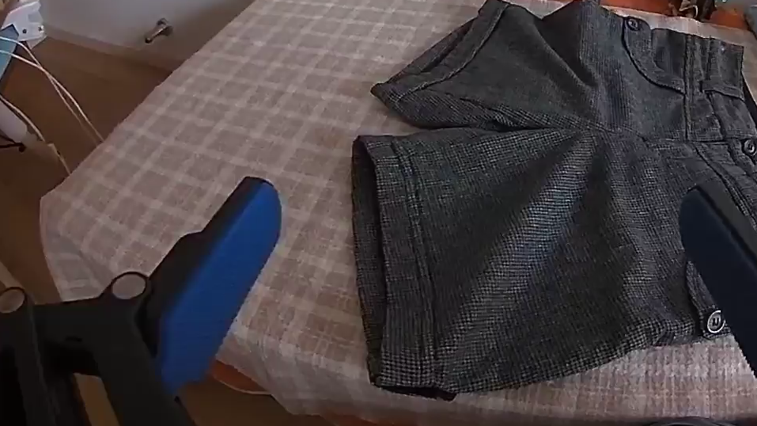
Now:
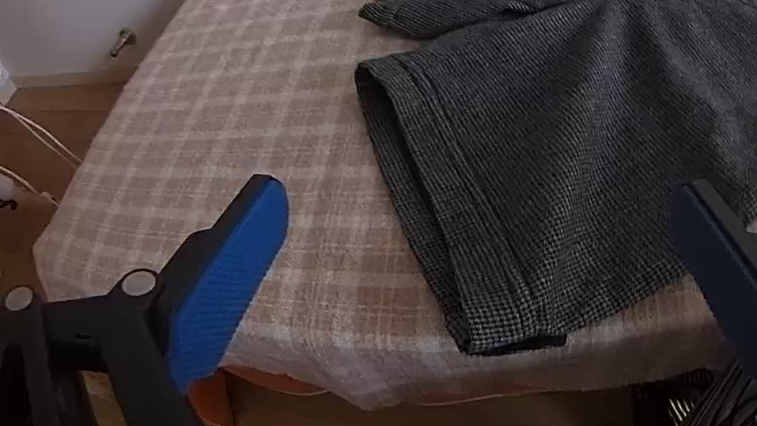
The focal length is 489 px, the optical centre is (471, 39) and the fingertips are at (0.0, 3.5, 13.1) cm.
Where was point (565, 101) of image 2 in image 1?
[515, 214]
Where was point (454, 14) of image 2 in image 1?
[449, 113]
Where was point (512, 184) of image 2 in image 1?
[452, 269]
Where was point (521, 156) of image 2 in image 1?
[466, 248]
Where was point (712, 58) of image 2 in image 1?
[654, 204]
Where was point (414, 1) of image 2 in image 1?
[420, 92]
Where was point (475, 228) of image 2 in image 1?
[412, 294]
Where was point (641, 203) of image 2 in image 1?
[550, 311]
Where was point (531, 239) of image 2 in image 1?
[450, 315]
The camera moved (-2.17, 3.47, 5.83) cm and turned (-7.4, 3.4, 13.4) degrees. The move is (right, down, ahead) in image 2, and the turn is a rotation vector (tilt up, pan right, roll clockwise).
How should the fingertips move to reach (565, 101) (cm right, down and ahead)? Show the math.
Same point in image 1: (515, 214)
Lens distortion: small
With the camera's turn undone = (515, 214) rotated by (7.4, -3.4, -13.4) degrees = (516, 134)
Disparity in x = 516 - 565 = -49 px
Pixels from centre = 516 - 471 = 45 px
Depth = (focal length × move right - pixels from centre × move ahead) / disparity = (489 × (-2.17) - 45 × 5.83) / (-49) = (-1061.13 - 262.35) / (-49) = -1323.48 / (-49) = 27.0 cm
Right of the camera ≈ 5.3 cm
Down from the camera ≈ 3.5 cm
Offset = (right, down, depth) - fingertips = (5.3, 3.5, 27.0) - (0.0, 3.5, 13.1) = (5.3, 0.0, 13.9) cm
Would the fingertips close on that exact spot? no
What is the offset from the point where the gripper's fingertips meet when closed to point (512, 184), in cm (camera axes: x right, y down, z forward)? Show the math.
Same point in image 1: (452, 269)
Lens distortion: large, but it has little effect on this depth
With the camera's turn undone = (452, 269) rotated by (7.4, -3.4, -13.4) degrees = (469, 198)
Disparity in x = 469 - 512 = -43 px
Pixels from centre = 469 - 471 = -2 px
Depth = (focal length × move right - pixels from centre × move ahead) / disparity = (489 × (-2.17) - (-2) × 5.83) / (-43) = (-1061.13 - (-11.66)) / (-43) = -1049.47 / (-43) = 24.4 cm
Right of the camera ≈ 2.2 cm
Down from the camera ≈ 7.5 cm
Offset = (right, down, depth) - fingertips = (2.2, 7.5, 24.4) - (0.0, 3.5, 13.1) = (2.2, 4.0, 11.3) cm
Would the fingertips close on that exact spot? no
